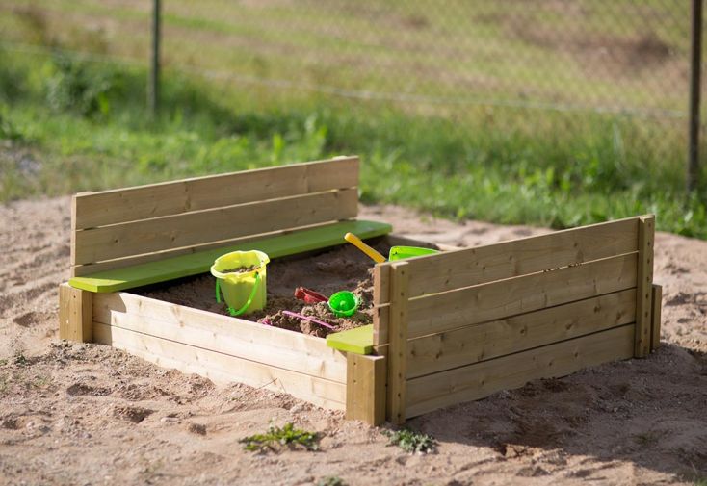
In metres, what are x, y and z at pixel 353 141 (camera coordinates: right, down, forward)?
(0.00, -0.83, 17.73)

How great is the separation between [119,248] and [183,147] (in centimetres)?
697

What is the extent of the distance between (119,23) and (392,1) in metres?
3.33

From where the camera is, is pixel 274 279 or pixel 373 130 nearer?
pixel 274 279

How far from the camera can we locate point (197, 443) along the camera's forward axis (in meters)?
7.48

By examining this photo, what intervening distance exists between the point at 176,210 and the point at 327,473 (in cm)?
359

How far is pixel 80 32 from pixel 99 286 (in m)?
14.1

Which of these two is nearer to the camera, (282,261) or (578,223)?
(282,261)

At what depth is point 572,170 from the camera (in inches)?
612

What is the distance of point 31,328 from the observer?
9.98 metres

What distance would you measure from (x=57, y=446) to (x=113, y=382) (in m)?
1.25

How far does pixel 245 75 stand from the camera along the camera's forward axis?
2161 cm

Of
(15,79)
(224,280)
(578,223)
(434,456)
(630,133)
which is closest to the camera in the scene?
(434,456)

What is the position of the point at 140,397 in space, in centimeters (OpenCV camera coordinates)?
(-82, 60, 839)

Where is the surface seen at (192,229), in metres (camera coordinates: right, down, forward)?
(-0.78, -0.07, 10.55)

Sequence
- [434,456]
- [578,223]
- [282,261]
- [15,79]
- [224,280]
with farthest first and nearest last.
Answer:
[15,79], [578,223], [282,261], [224,280], [434,456]

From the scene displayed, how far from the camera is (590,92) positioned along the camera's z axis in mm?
22266

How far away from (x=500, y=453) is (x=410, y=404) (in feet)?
1.80

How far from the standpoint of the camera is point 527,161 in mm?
16250

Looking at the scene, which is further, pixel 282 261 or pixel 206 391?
pixel 282 261

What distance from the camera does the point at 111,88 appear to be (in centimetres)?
1964

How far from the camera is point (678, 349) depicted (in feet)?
31.7

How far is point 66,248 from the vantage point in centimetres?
1227
